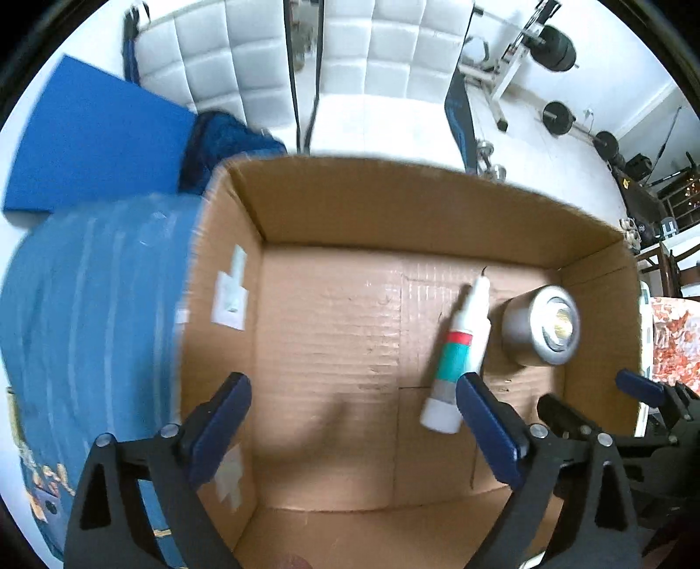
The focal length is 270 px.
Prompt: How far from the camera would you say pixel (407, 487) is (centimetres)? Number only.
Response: 20

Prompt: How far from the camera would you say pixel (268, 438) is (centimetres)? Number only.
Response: 20

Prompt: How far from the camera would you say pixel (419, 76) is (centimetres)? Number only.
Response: 58

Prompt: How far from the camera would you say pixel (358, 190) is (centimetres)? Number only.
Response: 16

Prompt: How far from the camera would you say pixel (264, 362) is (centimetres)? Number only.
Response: 21

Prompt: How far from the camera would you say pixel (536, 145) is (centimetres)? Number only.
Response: 127

